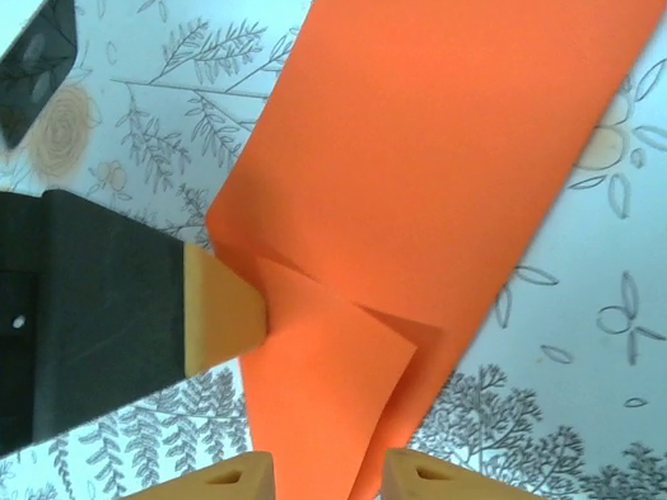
How big is the gap between the gripper tips and the orange paper at [428, 121]? I need it in cm.
Answer: 9.9
